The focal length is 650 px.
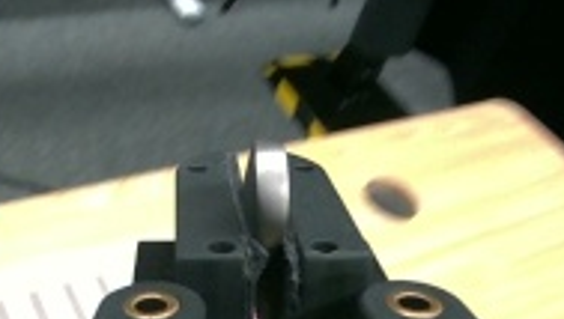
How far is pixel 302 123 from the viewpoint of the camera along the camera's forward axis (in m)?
1.73

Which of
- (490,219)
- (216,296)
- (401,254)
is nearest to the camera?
(216,296)

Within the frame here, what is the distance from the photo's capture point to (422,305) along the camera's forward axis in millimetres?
80

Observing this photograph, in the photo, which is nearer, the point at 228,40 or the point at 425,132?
the point at 425,132

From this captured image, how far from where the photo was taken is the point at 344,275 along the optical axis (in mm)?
85

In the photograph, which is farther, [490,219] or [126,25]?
[126,25]

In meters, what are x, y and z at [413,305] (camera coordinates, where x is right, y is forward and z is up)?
(0.016, 0.080, -0.018)

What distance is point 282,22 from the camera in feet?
6.89

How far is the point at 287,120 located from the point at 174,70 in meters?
0.34

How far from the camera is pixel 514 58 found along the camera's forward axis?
1485 millimetres

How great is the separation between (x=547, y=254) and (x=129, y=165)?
3.420 feet

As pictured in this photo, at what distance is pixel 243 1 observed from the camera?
213.9 cm

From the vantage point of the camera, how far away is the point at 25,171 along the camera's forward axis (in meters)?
1.34

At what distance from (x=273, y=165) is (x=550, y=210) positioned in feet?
1.94

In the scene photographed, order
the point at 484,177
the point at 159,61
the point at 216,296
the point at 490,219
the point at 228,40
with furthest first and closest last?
the point at 228,40 > the point at 159,61 > the point at 484,177 > the point at 490,219 > the point at 216,296

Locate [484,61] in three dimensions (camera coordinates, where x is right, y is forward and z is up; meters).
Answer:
(0.452, 1.558, 0.217)

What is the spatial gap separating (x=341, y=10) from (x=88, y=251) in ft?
6.38

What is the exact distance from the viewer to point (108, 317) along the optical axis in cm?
7.1

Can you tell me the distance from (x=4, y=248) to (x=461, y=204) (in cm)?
39.0

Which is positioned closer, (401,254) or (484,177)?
(401,254)

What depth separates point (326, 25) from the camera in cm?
216.5

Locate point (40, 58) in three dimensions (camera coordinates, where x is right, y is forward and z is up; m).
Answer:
(-0.623, 1.643, 0.262)

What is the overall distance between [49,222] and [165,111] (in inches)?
47.24
